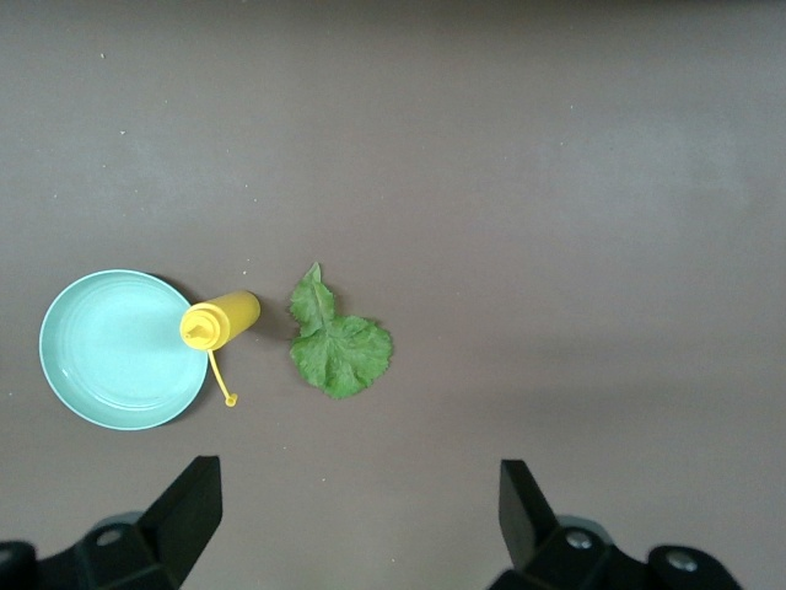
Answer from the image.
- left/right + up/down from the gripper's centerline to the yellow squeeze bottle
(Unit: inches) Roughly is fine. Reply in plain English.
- Move 6 inches left and 0 inches up.
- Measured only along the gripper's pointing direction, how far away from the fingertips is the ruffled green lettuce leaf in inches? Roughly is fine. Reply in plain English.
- About 17 inches, forward only.
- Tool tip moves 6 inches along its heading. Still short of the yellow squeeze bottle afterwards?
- Yes.
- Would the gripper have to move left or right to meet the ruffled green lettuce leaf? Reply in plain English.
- From what I can see, left.
